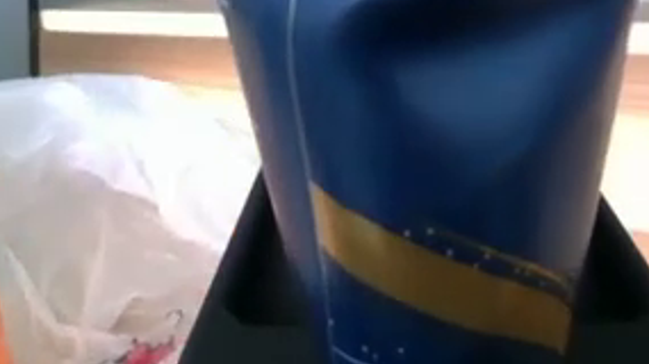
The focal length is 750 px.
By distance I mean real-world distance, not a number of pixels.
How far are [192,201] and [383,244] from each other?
1.220 feet

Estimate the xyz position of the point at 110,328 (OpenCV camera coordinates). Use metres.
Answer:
(-0.124, 0.085, 0.441)

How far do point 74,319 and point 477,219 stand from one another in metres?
0.422

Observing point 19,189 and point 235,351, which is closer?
point 235,351

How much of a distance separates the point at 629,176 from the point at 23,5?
0.532 meters

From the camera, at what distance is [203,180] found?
420 mm

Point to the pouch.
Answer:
(415, 60)

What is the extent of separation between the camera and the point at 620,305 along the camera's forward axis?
0.275ft

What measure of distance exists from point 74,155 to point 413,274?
367mm

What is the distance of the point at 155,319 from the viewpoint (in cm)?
44.3

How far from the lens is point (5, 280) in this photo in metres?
0.400

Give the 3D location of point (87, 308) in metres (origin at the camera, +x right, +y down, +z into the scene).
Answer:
(-0.138, 0.073, 0.445)

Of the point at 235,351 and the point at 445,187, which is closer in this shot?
the point at 445,187

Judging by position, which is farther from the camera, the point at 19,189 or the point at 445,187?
the point at 19,189

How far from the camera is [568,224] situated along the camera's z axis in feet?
0.206

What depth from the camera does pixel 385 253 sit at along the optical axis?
6.1 cm

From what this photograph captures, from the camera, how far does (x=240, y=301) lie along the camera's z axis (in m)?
0.087

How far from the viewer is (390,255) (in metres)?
0.061
